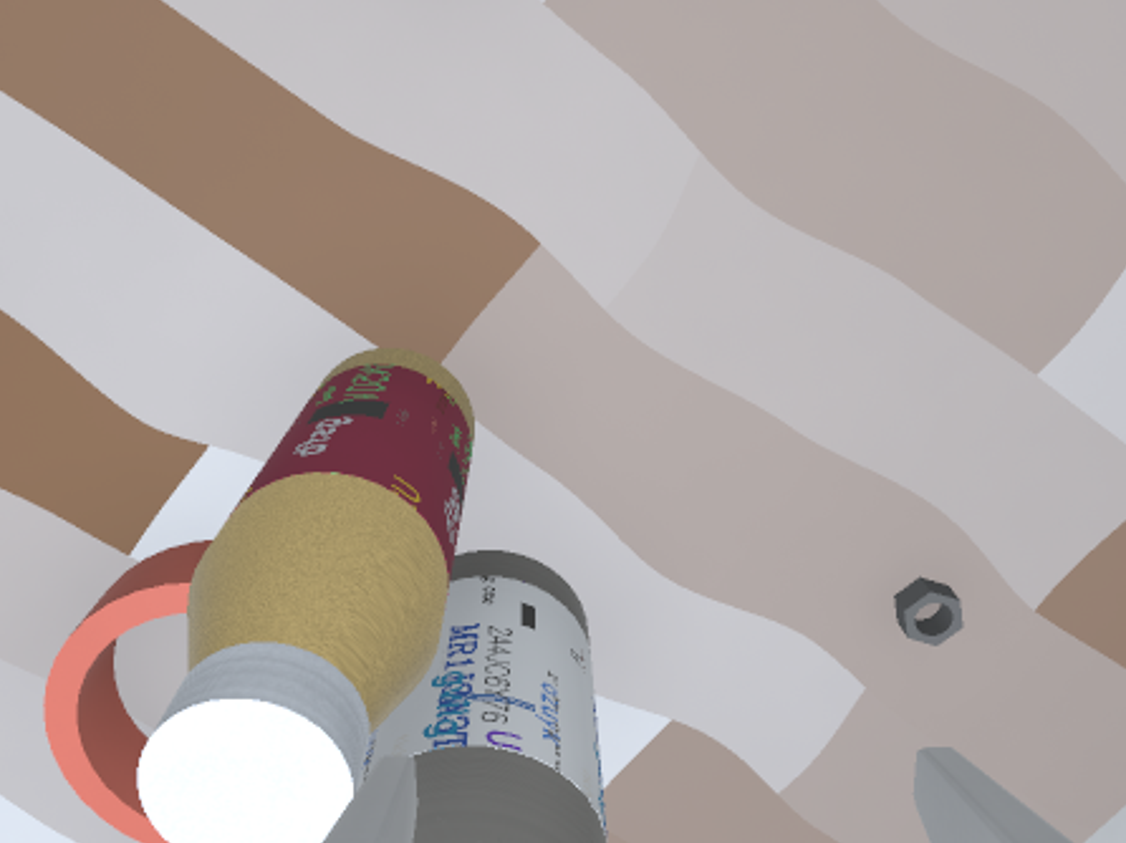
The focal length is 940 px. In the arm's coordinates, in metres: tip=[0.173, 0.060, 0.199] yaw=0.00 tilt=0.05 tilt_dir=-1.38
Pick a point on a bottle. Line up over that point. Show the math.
Bottle: at (314, 609)
Where the gripper would land: (585, 334)
Offset right in the image ~ -0.048 m
Offset up in the image ~ -0.011 m
Image right, in the arm's axes = (cos(yaw), sin(yaw)) = (cos(0.00), sin(0.00)) = (1.000, 0.000)
Image up, in the arm's axes = (-sin(yaw), cos(yaw)) = (0.000, 1.000)
Move = offset right * image right + offset up * image up = -0.048 * (1.000, 0.000) + (-0.011) * (0.000, 1.000) = (-0.048, -0.011) m
Target = tip + move = (0.173, 0.060) + (-0.048, -0.011) = (0.125, 0.049) m
Distance to move = sqrt((-0.048)**2 + (-0.011)**2) = 0.049 m
Lined up before the move (within 0.02 m)? 0.049 >= 0.02, so no
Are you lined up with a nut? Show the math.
Nut: at (932, 624)
Where the gripper would land: (585, 334)
Offset right in the image ~ 0.101 m
Offset up in the image ~ -0.091 m
Image right, in the arm's axes = (cos(yaw), sin(yaw)) = (cos(0.00), sin(0.00)) = (1.000, 0.000)
Image up, in the arm's axes = (-sin(yaw), cos(yaw)) = (0.000, 1.000)
Move = offset right * image right + offset up * image up = 0.101 * (1.000, 0.000) + (-0.091) * (0.000, 1.000) = (0.101, -0.091) m
Target = tip + move = (0.173, 0.060) + (0.101, -0.091) = (0.274, -0.031) m
Distance to move = sqrt(0.101**2 + (-0.091)**2) = 0.136 m
Lined up (within 0.02 m)? 0.136 >= 0.02, so no
